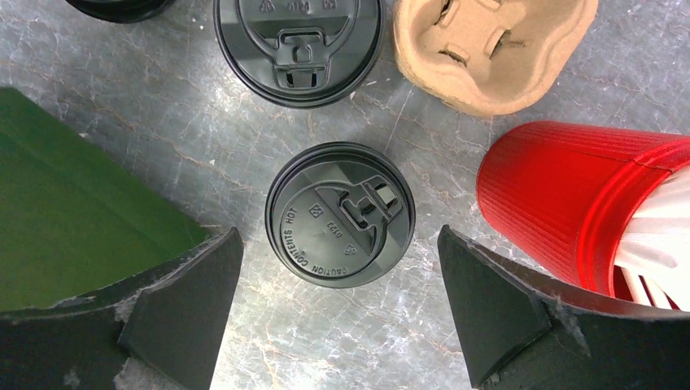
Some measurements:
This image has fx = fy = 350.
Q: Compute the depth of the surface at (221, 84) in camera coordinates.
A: 27.8cm
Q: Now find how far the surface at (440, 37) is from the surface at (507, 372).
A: 21.9cm
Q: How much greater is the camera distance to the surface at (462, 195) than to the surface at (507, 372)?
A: 21.8cm
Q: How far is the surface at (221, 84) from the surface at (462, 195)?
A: 22.0cm
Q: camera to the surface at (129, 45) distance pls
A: 26.9cm
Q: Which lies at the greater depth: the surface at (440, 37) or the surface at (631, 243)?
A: the surface at (440, 37)
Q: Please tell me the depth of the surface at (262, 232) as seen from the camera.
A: 31.1cm
